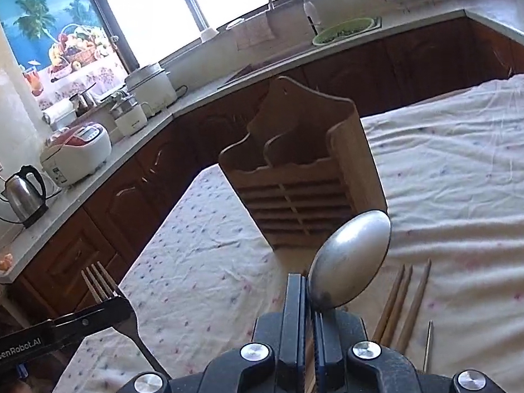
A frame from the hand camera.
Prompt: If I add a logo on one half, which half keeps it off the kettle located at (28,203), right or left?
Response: Right.

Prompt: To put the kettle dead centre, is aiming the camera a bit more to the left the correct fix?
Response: Yes.

